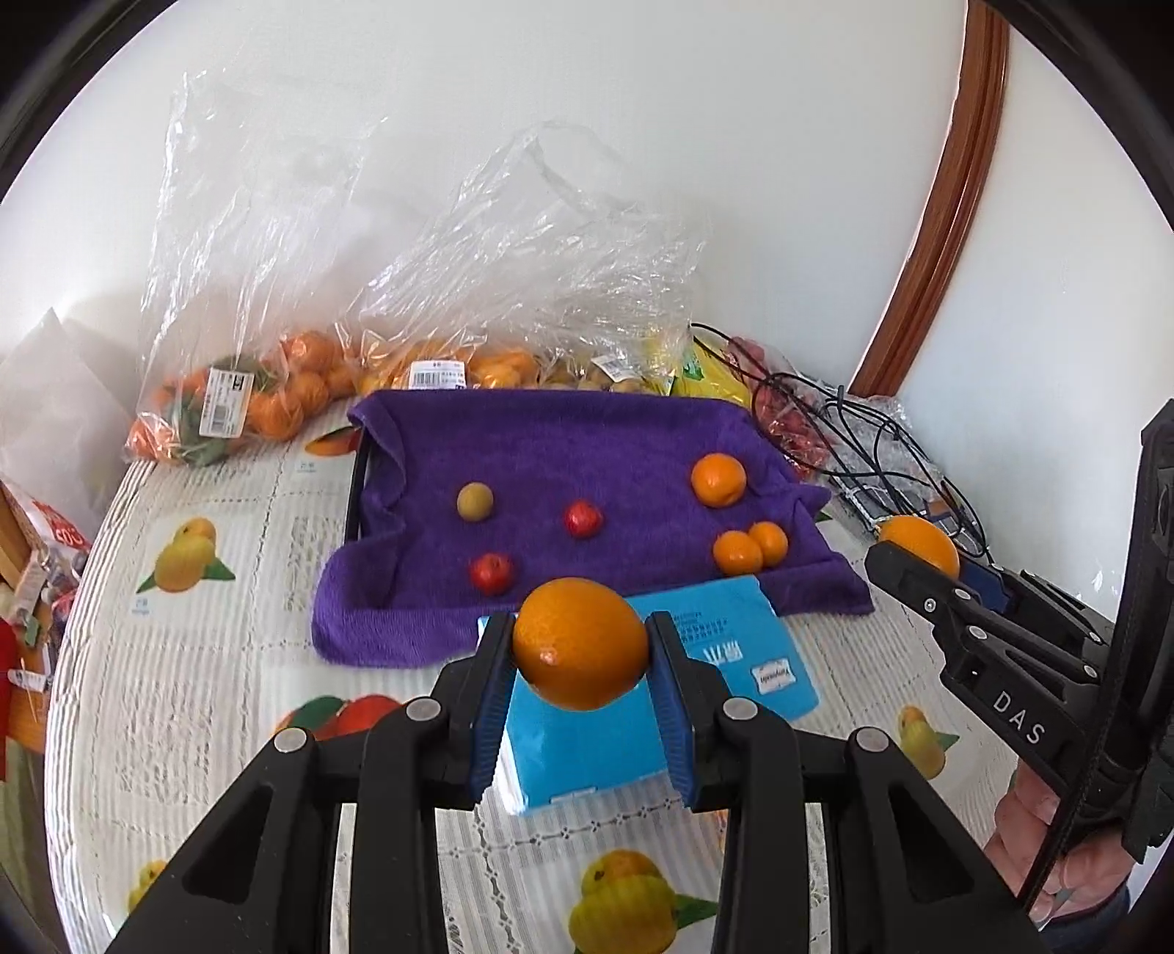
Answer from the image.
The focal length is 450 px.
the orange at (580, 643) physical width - 0.031 metres.
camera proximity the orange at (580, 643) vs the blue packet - The orange.
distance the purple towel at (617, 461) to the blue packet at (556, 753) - 0.257 metres.
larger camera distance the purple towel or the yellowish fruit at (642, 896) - The purple towel.
